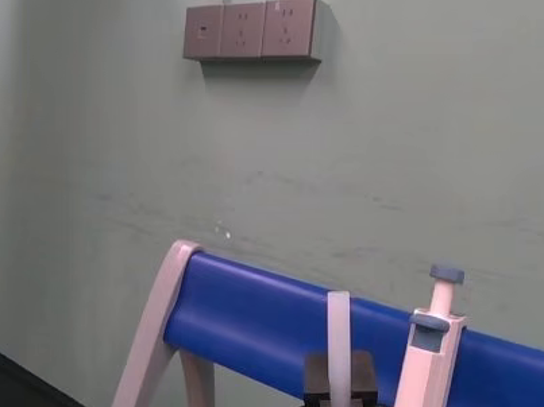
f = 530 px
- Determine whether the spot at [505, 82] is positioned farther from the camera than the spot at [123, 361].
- No
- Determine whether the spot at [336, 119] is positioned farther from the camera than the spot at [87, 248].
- No
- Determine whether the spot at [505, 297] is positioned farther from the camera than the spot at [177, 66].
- No
